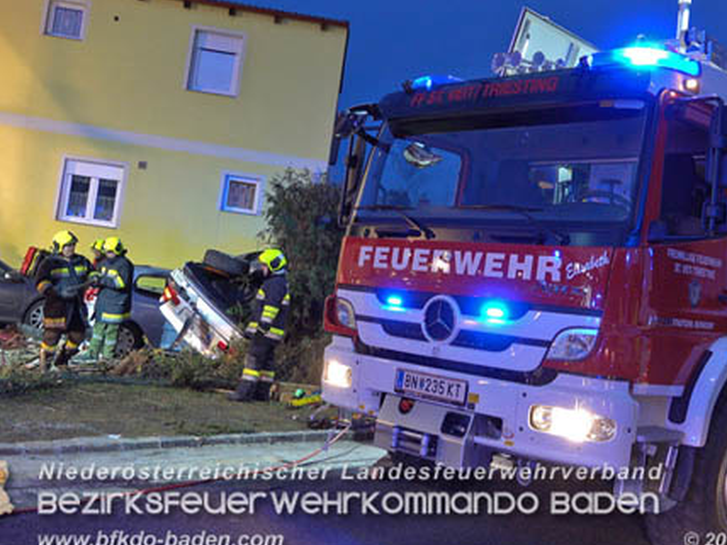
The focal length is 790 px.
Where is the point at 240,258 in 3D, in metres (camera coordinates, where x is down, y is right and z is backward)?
(-0.19, -1.74, -11.36)

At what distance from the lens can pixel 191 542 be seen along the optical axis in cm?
444

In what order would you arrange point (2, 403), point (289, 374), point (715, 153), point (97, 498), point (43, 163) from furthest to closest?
point (43, 163)
point (289, 374)
point (2, 403)
point (97, 498)
point (715, 153)

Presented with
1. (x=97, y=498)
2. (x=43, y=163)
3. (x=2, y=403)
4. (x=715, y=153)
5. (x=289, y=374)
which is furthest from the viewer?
(x=43, y=163)

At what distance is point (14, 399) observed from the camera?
25.1 feet

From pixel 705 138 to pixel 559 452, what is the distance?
1927mm

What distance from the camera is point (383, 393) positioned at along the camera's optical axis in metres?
4.94

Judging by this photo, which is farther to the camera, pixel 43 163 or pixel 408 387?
pixel 43 163

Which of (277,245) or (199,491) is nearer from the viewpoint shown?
(199,491)

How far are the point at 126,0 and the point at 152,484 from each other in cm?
1510

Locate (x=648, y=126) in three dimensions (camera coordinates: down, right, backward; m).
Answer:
(-0.79, 1.54, -4.20)

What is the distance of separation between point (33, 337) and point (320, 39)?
31.1ft

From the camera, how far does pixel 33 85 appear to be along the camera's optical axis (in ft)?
58.4

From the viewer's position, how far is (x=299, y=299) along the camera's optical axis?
1104 centimetres

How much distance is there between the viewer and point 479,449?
4.41 m

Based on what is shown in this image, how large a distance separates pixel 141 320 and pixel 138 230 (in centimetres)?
656

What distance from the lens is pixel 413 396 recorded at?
4.71m

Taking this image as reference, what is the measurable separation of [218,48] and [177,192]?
3436mm

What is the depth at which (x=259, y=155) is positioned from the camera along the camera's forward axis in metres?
18.1

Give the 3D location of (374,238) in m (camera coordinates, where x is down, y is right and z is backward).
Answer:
(-0.22, 0.07, -5.13)

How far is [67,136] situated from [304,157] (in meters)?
5.21

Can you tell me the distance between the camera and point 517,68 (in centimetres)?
562

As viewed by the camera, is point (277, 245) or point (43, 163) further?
point (43, 163)
